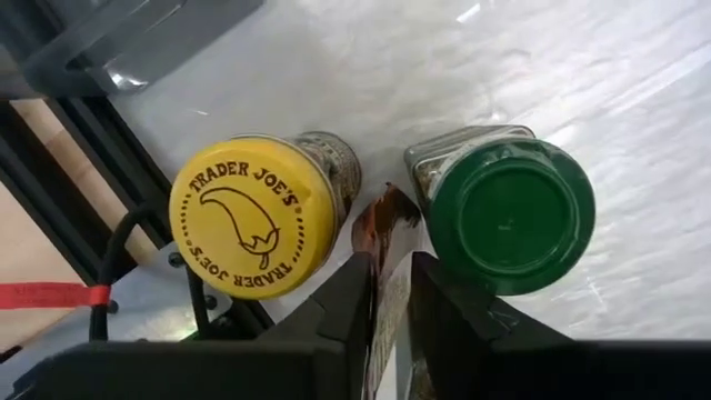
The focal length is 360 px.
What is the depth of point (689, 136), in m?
0.19
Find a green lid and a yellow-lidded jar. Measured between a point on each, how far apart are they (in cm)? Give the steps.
Green lid: pixel (512, 209), depth ≈ 9.8 cm
Yellow-lidded jar: pixel (260, 201), depth ≈ 9.9 cm
Offset in the image plane ≈ 6.9 cm
Depth offset = 9.9 - 9.8 = 0.1 cm
Straight-line distance = √(offset in the image plane² + depth offset²) = √(6.9² + 0.1²) = 6.9 cm
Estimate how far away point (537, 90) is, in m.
0.19
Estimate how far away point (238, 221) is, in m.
0.10
